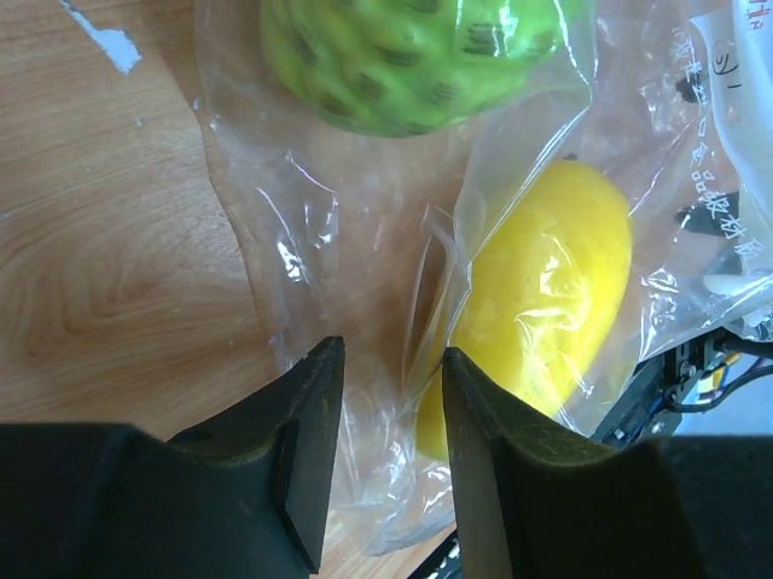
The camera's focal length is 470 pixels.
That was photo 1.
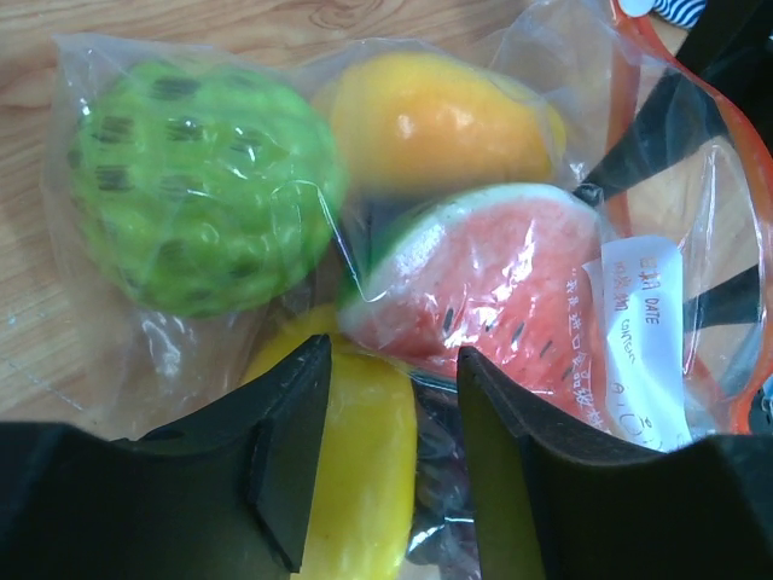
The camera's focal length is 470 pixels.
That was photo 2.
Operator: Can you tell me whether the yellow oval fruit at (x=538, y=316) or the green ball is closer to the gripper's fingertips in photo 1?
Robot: The yellow oval fruit
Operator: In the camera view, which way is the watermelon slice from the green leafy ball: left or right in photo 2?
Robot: Right
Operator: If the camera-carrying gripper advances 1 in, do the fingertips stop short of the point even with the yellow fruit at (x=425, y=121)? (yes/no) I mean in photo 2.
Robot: Yes
